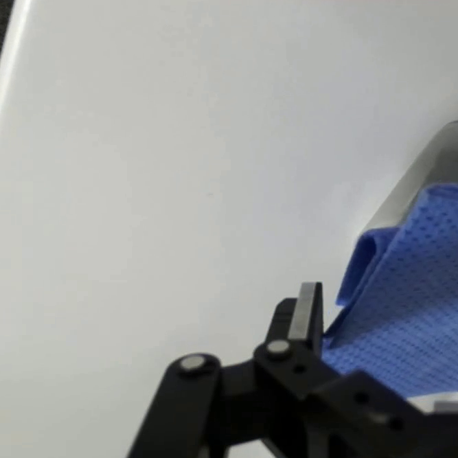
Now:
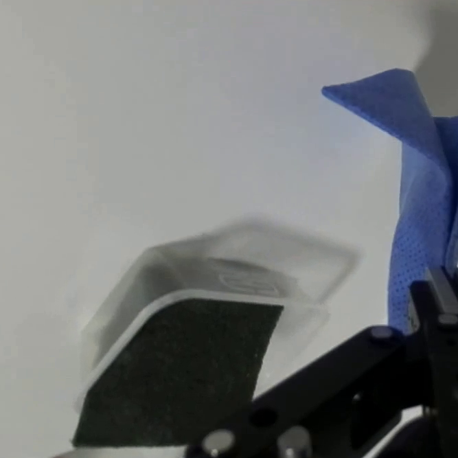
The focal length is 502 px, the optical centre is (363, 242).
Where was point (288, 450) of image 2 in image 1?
on the gripper
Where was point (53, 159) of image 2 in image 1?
[456, 35]
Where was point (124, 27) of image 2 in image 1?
out of view
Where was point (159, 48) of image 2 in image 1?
out of view
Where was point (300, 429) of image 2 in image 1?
on the gripper
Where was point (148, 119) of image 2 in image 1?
out of view
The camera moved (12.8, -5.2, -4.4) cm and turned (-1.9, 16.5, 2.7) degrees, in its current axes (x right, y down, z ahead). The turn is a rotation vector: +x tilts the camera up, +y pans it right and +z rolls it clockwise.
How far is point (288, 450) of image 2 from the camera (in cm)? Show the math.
In image 1: it moves with the camera, so can't triangulate
Estimated depth ≈ 8.6 cm
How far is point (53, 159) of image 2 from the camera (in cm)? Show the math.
In image 1: (456, 35)
Lens distortion: small
With the camera's turn undone = (456, 35) rotated by (1.9, -16.5, -2.7) degrees = (300, 16)
Parallax in x = 300 − 53 = 247 px
Pixels from centre = 300 − 363 = -63 px
Depth = (focal length × move right − pixels from centre × move ahead) / parallax = (502 × 12.8 − (-63) × (-4.4)) / 247 = (6425.6 − 277.2) / 247 = 6148.4 / 247 = 24.9 cm
